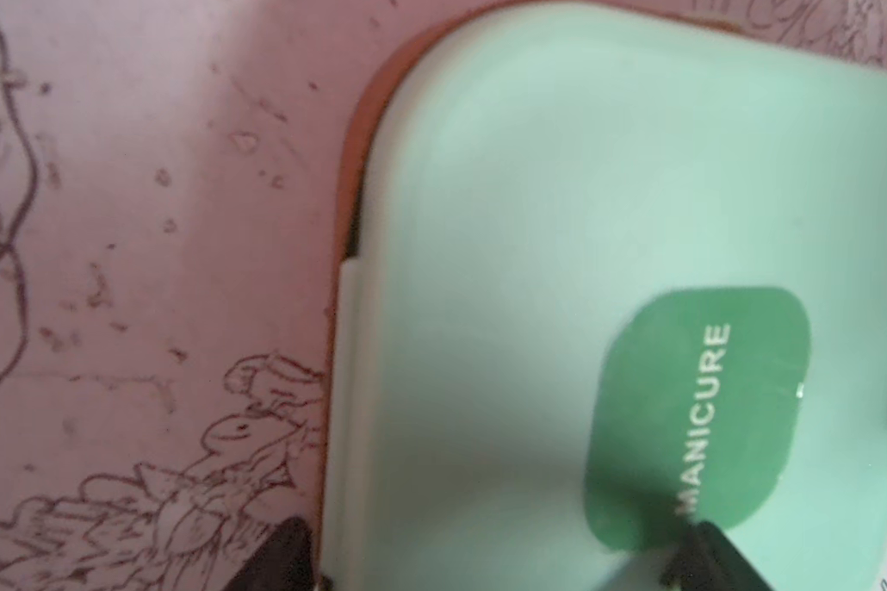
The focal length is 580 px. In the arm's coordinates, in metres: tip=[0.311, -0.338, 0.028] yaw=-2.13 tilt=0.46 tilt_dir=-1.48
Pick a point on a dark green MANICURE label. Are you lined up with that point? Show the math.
Dark green MANICURE label: pixel (694, 410)
Going straight down, the gripper lands at: (500, 556)
Error right in the image ~ 0.025 m
Error up in the image ~ 0.026 m
Image right, in the arm's axes = (cos(yaw), sin(yaw)) = (cos(-2.13), sin(-2.13)) = (-0.531, -0.848)
Image up, in the arm's axes = (-sin(yaw), cos(yaw)) = (0.848, -0.531)
Move = error right * image right + error up * image up = 0.025 * (-0.531, -0.848) + 0.026 * (0.848, -0.531) = (0.009, -0.035) m
Target = tip + move = (0.311, -0.338) + (0.009, -0.035) = (0.320, -0.373) m
Length of the move = sqrt(0.009**2 + (-0.035)**2) = 0.036 m
Lined up (within 0.02 m)? 0.036 >= 0.02, so no
